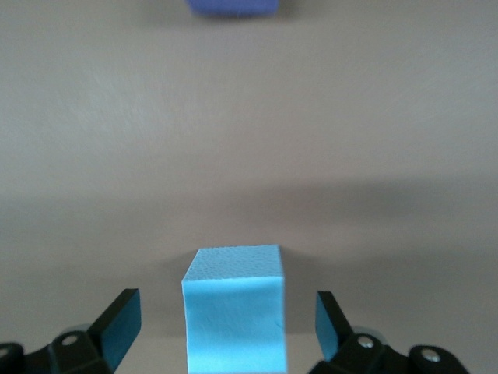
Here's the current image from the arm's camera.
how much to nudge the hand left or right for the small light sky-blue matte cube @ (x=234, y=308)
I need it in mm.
2 to the right
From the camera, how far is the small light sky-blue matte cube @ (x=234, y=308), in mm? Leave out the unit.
156
